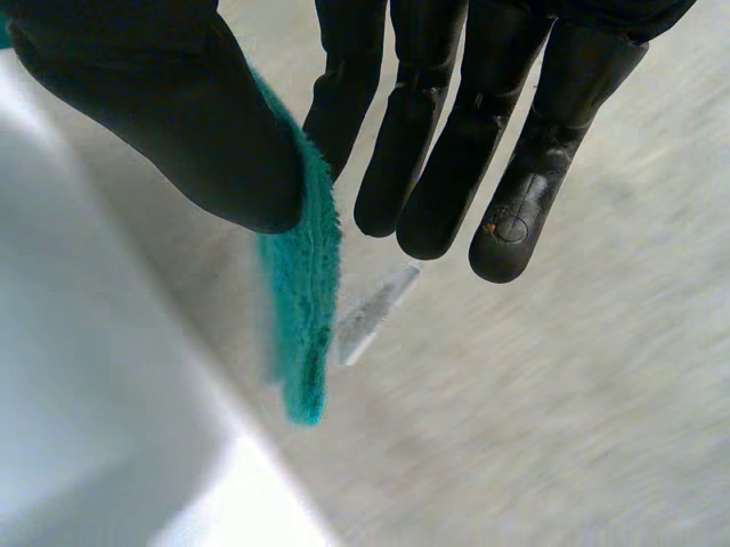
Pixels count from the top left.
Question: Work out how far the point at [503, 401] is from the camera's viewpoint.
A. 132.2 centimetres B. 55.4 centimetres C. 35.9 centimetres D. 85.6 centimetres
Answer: B

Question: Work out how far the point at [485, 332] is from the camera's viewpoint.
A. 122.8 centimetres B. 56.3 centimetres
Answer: B

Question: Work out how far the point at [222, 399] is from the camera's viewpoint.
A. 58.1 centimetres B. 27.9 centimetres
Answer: A

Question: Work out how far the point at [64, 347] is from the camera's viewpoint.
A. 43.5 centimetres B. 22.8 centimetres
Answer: A

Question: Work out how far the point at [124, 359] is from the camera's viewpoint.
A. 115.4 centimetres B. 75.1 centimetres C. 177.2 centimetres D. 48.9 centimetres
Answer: D

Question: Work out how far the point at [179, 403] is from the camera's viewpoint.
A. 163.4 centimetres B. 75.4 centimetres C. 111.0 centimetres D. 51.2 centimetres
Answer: D

